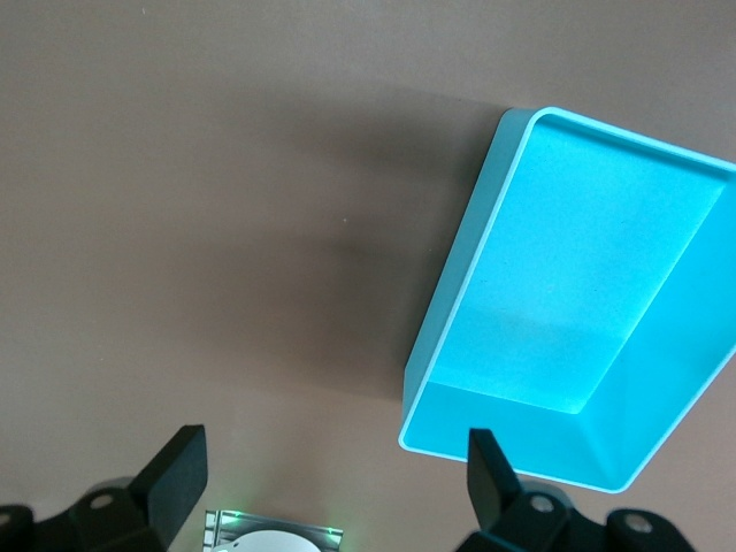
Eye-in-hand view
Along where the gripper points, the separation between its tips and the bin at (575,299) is 11.7 inches.
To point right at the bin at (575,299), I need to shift 8.9 inches to the right and 0.1 inches up.
